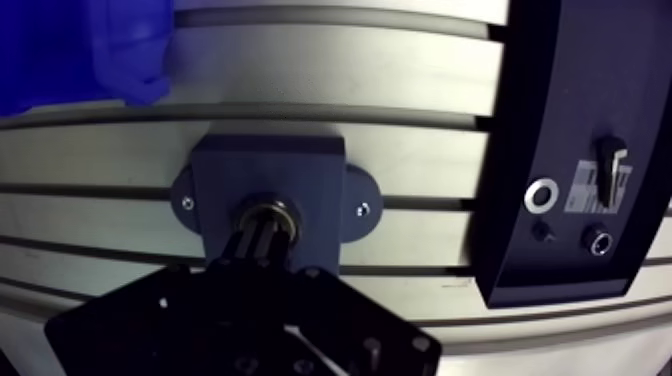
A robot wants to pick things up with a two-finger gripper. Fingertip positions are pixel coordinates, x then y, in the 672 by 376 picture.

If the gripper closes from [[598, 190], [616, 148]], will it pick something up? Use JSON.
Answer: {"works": false, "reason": "too_narrow"}

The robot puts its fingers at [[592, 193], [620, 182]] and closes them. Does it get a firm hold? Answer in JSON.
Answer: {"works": true}

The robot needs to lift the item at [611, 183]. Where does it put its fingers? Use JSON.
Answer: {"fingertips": [[593, 173], [621, 162]]}

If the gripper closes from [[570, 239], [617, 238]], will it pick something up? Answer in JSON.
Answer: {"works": true}

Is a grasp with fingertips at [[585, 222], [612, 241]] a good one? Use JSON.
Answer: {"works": true}

